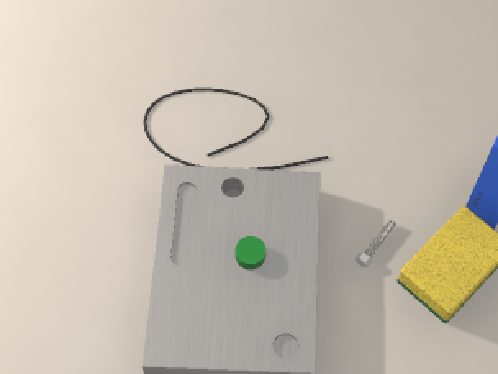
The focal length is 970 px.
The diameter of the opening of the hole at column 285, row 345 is 2.1 cm.
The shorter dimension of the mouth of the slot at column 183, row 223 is 1.7 cm.
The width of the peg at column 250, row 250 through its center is 2.6 cm.
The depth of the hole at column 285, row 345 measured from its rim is 0.4 cm.
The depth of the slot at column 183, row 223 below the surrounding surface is 0.4 cm.
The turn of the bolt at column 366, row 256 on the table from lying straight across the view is 52°.
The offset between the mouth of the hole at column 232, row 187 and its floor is 2.4 cm.
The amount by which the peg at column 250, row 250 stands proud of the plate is 1.2 cm.
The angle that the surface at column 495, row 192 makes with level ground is 90°.
